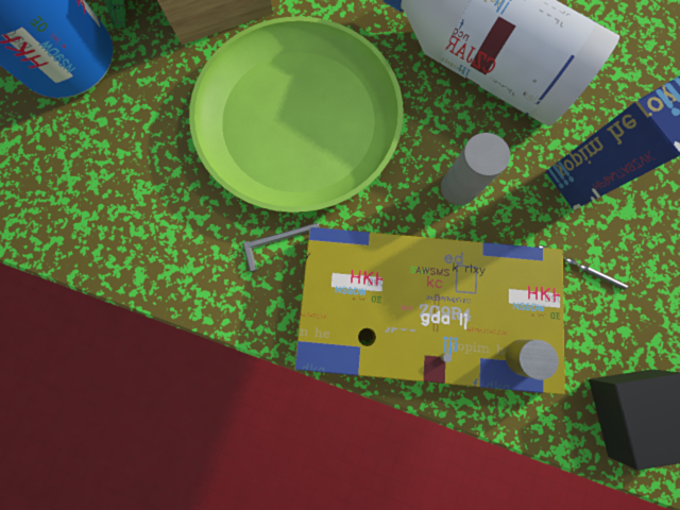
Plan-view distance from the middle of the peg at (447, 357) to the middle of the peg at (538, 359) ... 44mm
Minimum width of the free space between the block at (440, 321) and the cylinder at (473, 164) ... 28mm
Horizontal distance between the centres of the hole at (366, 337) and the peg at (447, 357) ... 44mm
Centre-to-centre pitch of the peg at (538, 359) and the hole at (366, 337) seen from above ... 87mm
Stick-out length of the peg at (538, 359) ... 18mm
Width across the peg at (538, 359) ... 20mm
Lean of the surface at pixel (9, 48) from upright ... 0°
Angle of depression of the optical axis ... 79°
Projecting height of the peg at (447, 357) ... 6mm
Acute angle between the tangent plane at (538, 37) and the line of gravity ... 65°
